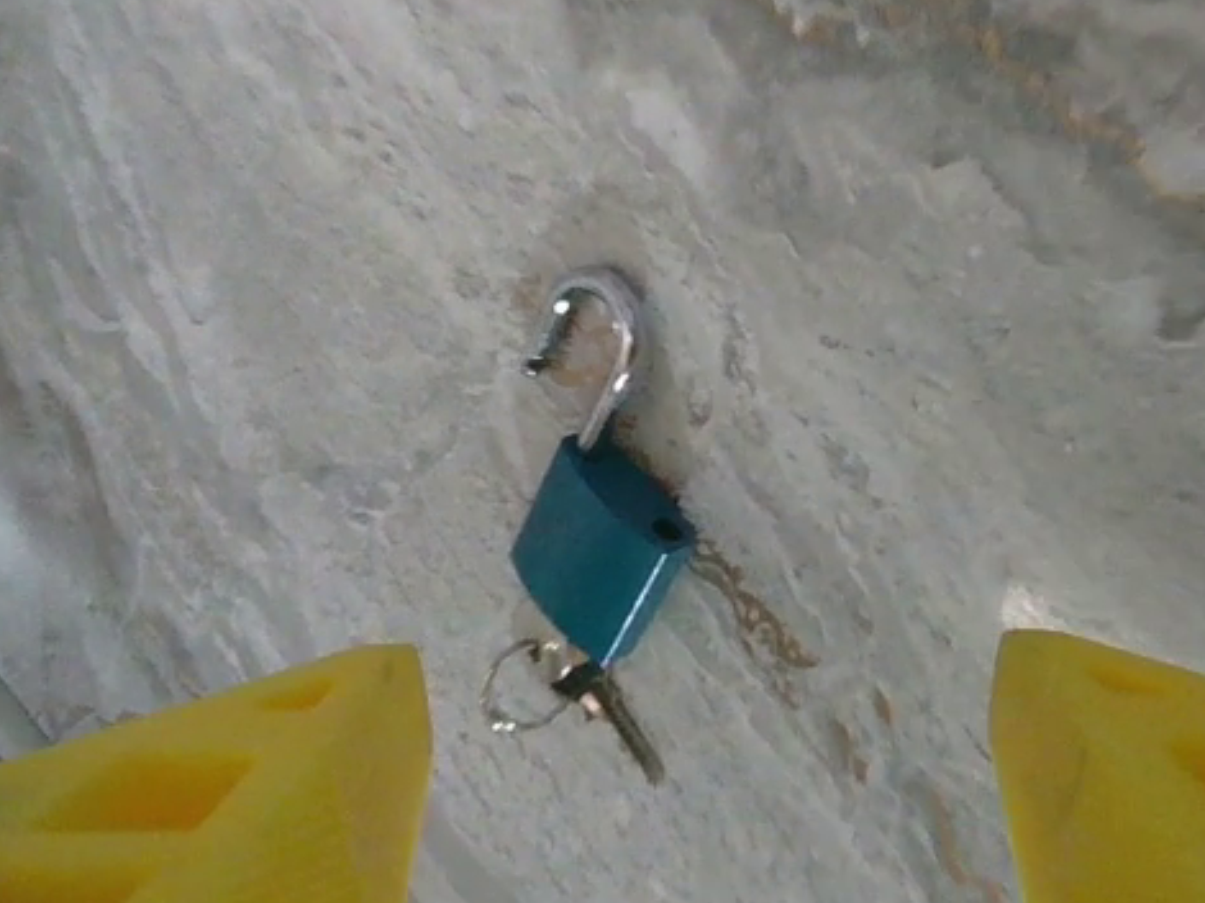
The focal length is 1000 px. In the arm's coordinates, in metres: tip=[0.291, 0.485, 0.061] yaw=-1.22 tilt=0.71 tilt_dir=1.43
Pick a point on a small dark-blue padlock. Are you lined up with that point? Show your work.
Small dark-blue padlock: pixel (601, 550)
Spot straight below the gripper: (905, 551)
Error right in the picture ≈ -0.041 m
Error up in the picture ≈ -0.004 m
Picture right, in the arm's axes = (cos(yaw), sin(yaw)) = (cos(-1.22), sin(-1.22)) = (0.344, -0.939)
Picture up, in the arm's axes = (-sin(yaw), cos(yaw)) = (0.939, 0.344)
Move = error right × picture right + error up × picture up = -0.041 × (0.344, -0.939) + (-0.004) × (0.939, 0.344) = (-0.018, 0.037) m
New position = tip + move = (0.291, 0.485) + (-0.018, 0.037) = (0.273, 0.522) m
Distance to move = √((-0.018)² + 0.037²) = 0.041 m
Lined up (within 0.02 m)? 0.041 ≥ 0.02, so no
